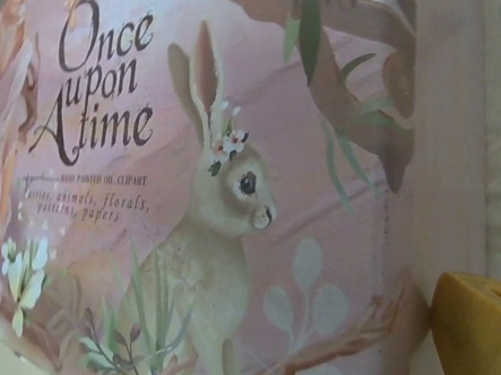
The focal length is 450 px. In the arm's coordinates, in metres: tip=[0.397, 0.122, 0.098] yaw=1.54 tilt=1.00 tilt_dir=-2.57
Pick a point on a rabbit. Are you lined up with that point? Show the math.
Rabbit: pixel (232, 205)
Going straight down, the gripper lands at: (205, 292)
Gap right in the image ≈ 0.008 m
Gap up in the image ≈ 0.018 m
Image right, in the arm's axes = (cos(yaw), sin(yaw)) = (cos(1.54), sin(1.54)) = (0.031, 1.000)
Image up, in the arm's axes = (-sin(yaw), cos(yaw)) = (-1.000, 0.031)
Move = gap right · image right + gap up · image up = 0.008 · (0.031, 1.000) + 0.018 · (-1.000, 0.031) = (-0.018, 0.009) m
Target = tip + move = (0.397, 0.122) + (-0.018, 0.009) = (0.379, 0.131) m
Distance to move = √((-0.018)² + 0.009²) = 0.02012 m
Lined up (within 0.02 m)? 0.02012 ≥ 0.02, so no
